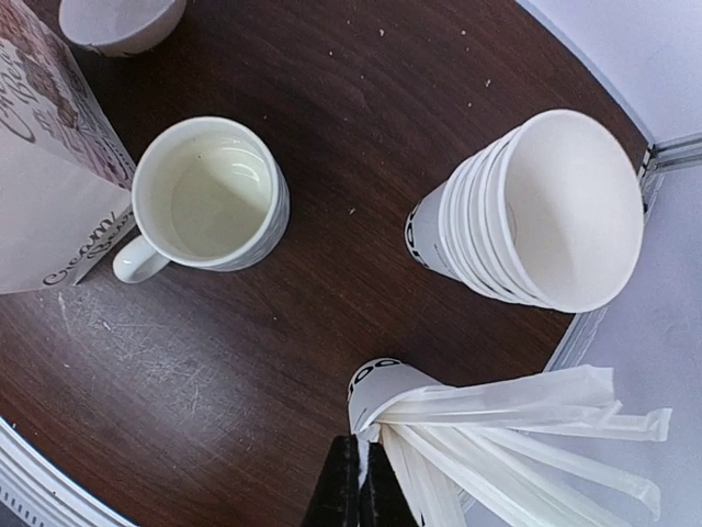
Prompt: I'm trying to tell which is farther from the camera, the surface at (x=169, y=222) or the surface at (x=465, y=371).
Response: The surface at (x=465, y=371)

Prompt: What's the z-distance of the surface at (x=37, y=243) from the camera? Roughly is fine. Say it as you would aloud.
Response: Six inches

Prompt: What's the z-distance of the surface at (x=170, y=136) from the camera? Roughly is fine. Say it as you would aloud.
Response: Eight inches

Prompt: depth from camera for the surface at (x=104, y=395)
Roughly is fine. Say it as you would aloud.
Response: Ten inches

